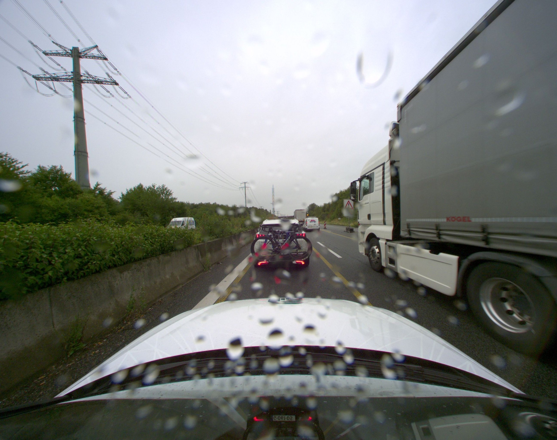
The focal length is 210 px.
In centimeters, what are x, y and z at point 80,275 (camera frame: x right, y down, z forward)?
(-265, 74, 274)

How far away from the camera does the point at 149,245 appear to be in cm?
414

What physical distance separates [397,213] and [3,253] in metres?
6.31

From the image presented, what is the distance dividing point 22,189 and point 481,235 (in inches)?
1257

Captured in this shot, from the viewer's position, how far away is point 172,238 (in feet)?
16.2

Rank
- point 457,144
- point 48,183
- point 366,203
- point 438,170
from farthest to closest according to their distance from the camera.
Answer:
point 48,183 → point 366,203 → point 438,170 → point 457,144

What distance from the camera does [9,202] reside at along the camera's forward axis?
769 inches

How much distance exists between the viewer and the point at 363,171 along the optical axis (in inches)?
274

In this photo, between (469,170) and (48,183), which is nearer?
(469,170)

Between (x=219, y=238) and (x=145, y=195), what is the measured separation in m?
39.1

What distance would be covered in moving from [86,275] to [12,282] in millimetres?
710

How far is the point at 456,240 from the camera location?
3.11m

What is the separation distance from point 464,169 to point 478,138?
419mm

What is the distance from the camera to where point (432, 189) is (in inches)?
142

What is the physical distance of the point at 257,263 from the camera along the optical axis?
5.48 meters

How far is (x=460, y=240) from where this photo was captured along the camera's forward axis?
3.02m

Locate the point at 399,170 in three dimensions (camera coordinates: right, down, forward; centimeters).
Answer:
(285, -116, 509)

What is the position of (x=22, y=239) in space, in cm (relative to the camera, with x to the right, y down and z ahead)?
(-298, 23, 239)

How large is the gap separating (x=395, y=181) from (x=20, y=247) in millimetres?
6156

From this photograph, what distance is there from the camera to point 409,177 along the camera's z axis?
13.8ft

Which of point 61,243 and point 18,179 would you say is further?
point 18,179

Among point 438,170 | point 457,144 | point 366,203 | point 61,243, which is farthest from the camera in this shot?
point 366,203
